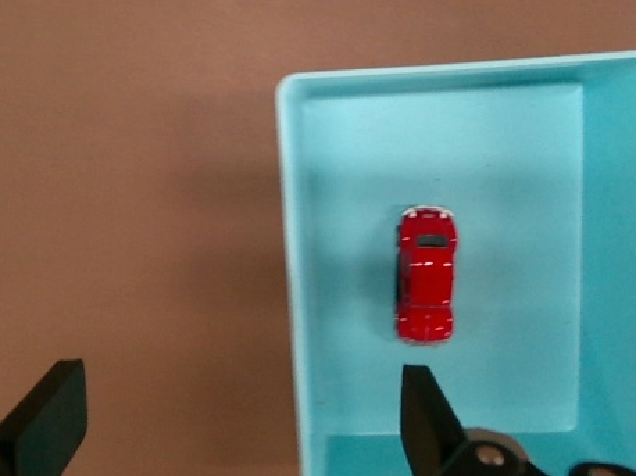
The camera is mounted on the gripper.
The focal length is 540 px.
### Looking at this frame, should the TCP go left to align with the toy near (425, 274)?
no

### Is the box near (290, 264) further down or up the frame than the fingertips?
up

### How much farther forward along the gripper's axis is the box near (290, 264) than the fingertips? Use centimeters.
19 cm

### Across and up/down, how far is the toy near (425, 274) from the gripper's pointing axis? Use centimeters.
right 12 cm, down 4 cm

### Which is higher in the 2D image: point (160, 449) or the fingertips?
the fingertips

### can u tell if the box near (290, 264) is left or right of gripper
right

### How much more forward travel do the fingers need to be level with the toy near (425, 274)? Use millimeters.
236 mm

